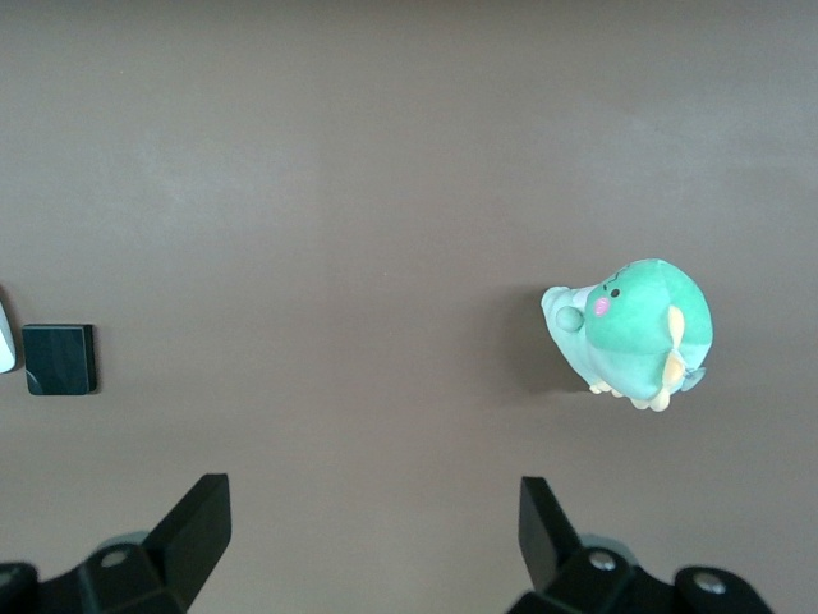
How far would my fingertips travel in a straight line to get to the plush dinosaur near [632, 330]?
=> 12.6 inches
